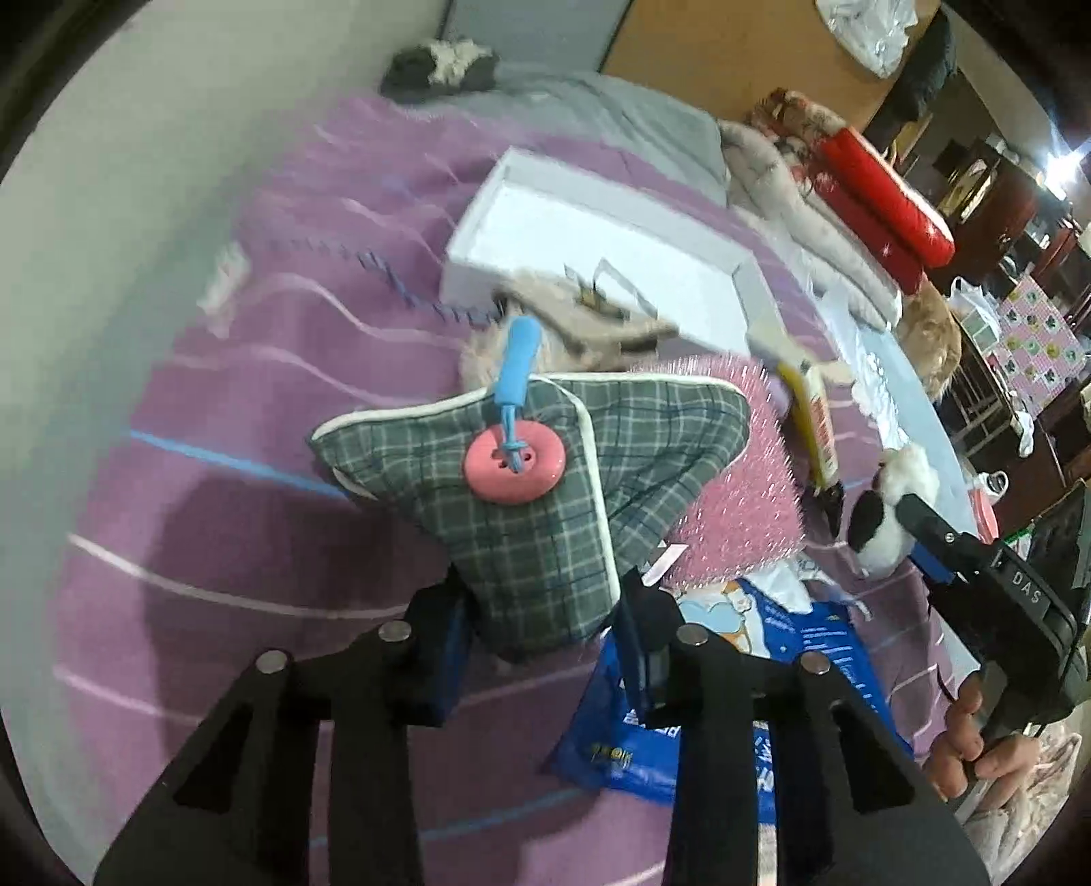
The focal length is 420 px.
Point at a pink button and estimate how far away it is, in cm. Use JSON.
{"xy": [490, 478], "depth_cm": 9.8}
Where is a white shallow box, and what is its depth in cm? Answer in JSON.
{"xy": [539, 213], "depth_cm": 34.0}
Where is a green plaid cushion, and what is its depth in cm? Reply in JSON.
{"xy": [543, 564], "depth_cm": 9.6}
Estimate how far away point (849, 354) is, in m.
0.472
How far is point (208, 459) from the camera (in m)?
0.115
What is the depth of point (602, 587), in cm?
9.6
